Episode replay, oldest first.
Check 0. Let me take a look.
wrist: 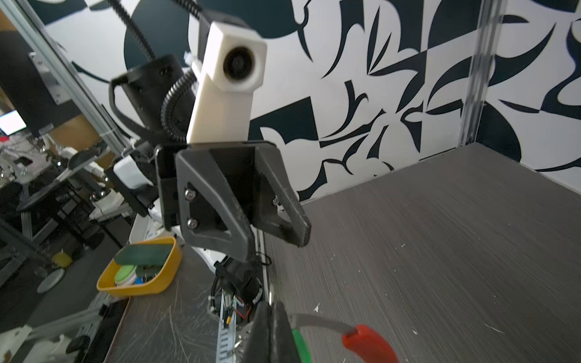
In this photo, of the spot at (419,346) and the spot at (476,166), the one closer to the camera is the spot at (419,346).
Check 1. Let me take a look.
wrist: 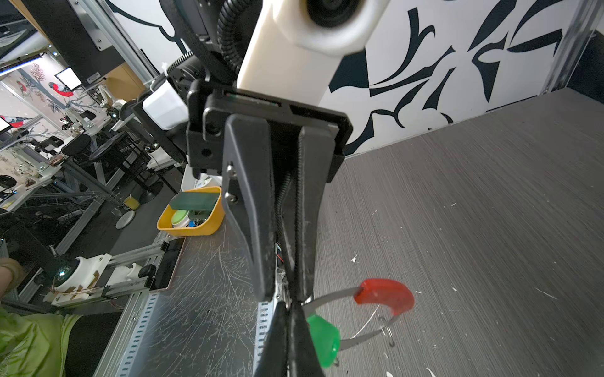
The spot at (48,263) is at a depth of 26.7 in.
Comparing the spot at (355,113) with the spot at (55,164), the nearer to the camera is the spot at (355,113).
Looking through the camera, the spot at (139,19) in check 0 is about 18.5 in away.
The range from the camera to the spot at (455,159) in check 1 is 20.9 in.
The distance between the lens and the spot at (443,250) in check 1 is 16.4 in.
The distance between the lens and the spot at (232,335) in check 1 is 18.4 in.
